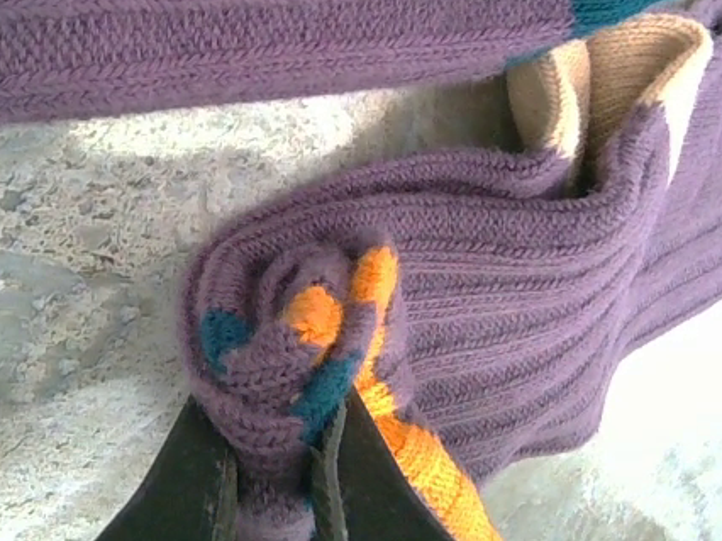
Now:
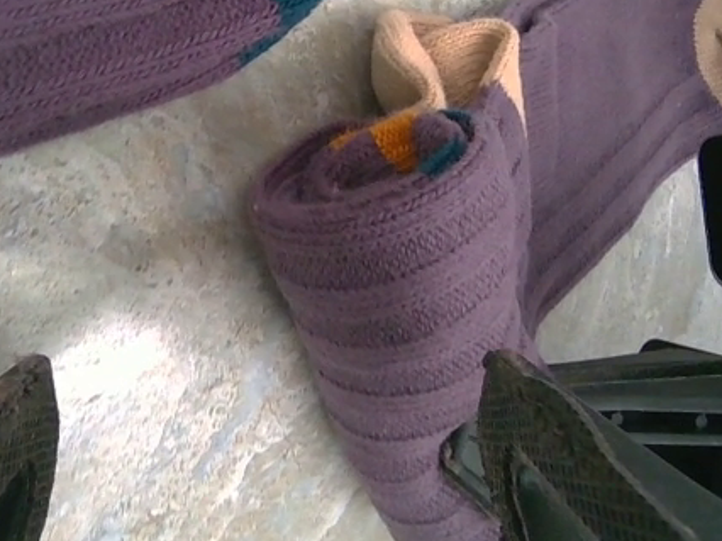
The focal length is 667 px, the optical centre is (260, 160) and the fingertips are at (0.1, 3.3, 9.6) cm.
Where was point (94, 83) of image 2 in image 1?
[380, 55]
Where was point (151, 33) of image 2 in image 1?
[444, 16]
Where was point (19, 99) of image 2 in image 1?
[310, 54]
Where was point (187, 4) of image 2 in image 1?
out of view
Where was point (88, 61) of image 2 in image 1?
[382, 31]
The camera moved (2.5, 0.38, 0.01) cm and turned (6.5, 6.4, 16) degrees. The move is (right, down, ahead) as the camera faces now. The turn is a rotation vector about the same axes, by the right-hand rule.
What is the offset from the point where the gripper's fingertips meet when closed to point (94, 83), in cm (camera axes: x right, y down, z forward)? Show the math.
In image 1: (380, 55)
Lens distortion: small
Without the rotation = (380, 55) rotated by (-6.5, -6.4, -16) degrees = (282, 113)
Parallax in x = 282 - 94 = 188 px
Pixels from centre = 282 - 260 = 22 px
Depth = (focal length * move right - pixels from centre * move ahead) / parallax = (667 * 2.5 - 22 * 0.01) / 188 = (1667.5 - 0.22) / 188 = 1667.28 / 188 = 8.9 cm
Right of the camera = (x - centre x) * depth / focal length = (94 - 260) * 8.9 / 667 = -2.2 cm
Down from the camera = (y - centre y) * depth / focal length = (83 - 160) * 8.9 / 667 = -1.0 cm
From the fingertips = (right, down, depth) - fingertips = (-2.2, -1.0, 8.9) - (0.1, 3.3, 9.6) = (-2.3, -4.3, -0.7) cm
Is that point where the fingertips would close? no
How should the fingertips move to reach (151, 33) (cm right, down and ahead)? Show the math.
In image 1: (444, 16)
Lens distortion: small
Without the rotation = (444, 16) rotated by (-6.5, -6.4, -16) degrees = (330, 62)
Parallax in x = 330 - 151 = 179 px
Pixels from centre = 330 - 260 = 70 px
Depth = (focal length * move right - pixels from centre * move ahead) / parallax = (667 * 2.5 - 70 * 0.01) / 179 = (1667.5 - 0.7) / 179 = 1666.8 / 179 = 9.3 cm
Right of the camera = (x - centre x) * depth / focal length = (151 - 260) * 9.3 / 667 = -1.5 cm
Down from the camera = (y - centre y) * depth / focal length = (33 - 160) * 9.3 / 667 = -1.8 cm
From the fingertips = (right, down, depth) - fingertips = (-1.5, -1.8, 9.3) - (0.1, 3.3, 9.6) = (-1.6, -5.1, -0.3) cm
Is that point where the fingertips would close? no
